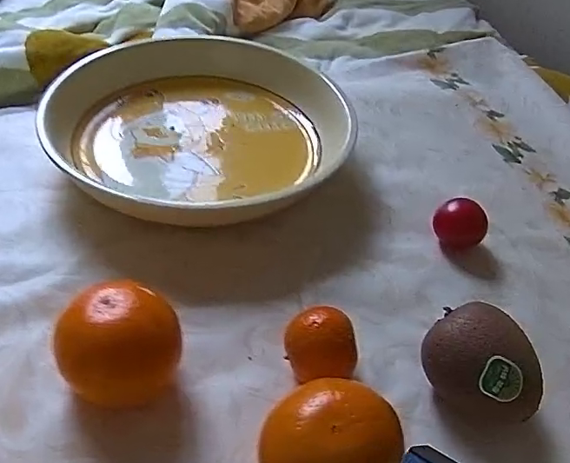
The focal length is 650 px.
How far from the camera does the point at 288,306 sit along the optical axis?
1.094 feet

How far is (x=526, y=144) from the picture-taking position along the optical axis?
47.9 cm

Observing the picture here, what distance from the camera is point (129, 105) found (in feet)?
1.450

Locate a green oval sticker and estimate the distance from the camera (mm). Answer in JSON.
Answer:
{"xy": [502, 379], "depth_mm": 273}

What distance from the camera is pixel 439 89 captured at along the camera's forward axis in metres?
0.526

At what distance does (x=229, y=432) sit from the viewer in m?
0.276

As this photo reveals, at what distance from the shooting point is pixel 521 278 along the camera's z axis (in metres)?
0.372

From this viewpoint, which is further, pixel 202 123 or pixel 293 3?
pixel 293 3

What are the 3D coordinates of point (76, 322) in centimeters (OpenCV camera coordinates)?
(-8.7, 3.8, 26.0)

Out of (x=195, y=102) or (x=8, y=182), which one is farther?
(x=195, y=102)

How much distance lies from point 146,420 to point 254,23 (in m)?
0.793

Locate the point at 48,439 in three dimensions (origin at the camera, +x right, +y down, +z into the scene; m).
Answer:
(-0.103, 0.091, 0.259)

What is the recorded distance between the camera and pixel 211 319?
0.321m

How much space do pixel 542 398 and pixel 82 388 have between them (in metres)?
0.227

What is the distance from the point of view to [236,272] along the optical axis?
346 millimetres

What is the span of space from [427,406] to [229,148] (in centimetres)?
20.9

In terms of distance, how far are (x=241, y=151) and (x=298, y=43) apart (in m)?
0.601
